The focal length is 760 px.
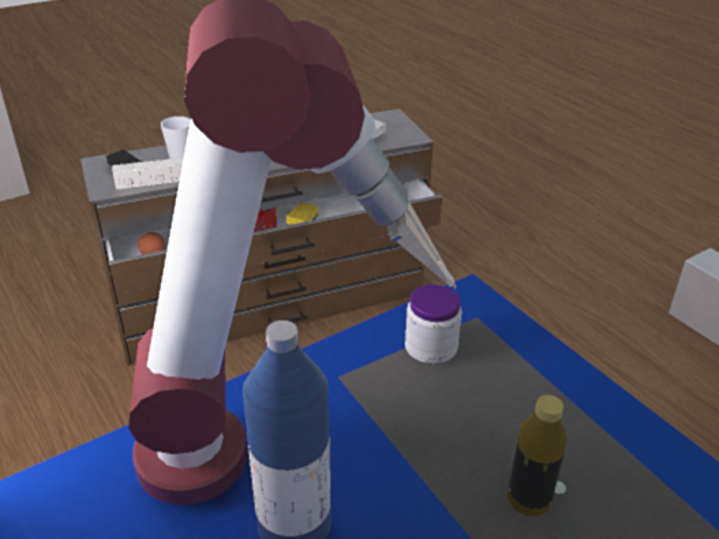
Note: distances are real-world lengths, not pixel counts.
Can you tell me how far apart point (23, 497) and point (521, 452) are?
2.019 ft

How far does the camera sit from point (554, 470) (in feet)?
2.921

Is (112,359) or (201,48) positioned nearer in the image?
(201,48)

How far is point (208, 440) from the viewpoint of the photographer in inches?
35.57

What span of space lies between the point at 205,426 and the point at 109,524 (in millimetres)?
179

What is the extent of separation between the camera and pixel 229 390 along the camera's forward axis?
1.107 metres

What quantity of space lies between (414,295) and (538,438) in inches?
12.97

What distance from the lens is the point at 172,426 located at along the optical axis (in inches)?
34.68

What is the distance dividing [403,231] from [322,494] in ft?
1.019

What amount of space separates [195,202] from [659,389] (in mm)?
1653

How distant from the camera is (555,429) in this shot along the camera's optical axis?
33.99 inches

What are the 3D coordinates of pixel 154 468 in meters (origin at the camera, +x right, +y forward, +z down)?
(-0.253, 0.952, 0.247)

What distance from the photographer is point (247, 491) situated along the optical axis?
3.172 feet

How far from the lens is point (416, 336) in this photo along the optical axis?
1.127 m

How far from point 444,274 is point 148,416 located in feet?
1.221

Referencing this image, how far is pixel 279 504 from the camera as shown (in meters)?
0.838

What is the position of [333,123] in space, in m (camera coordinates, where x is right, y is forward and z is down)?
(-0.024, 0.711, -0.138)

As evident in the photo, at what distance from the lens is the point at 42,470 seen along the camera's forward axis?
993mm

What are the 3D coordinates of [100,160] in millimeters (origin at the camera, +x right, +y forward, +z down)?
(-657, 1930, -277)
